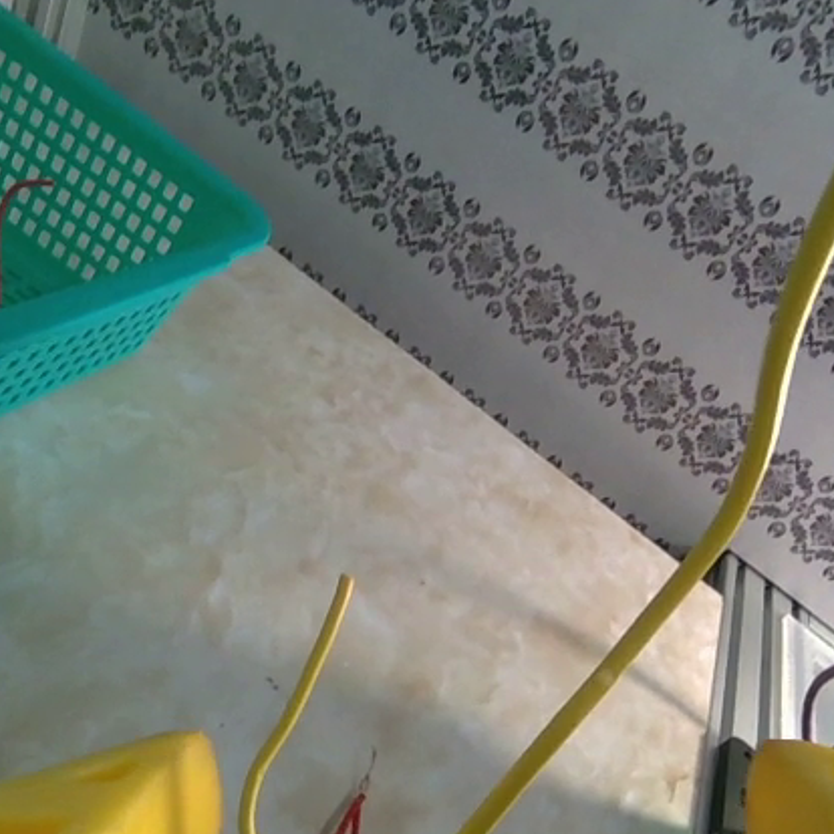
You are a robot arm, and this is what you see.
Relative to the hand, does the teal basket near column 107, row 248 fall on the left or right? left
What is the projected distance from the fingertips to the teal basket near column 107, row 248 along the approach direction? 38.4 cm
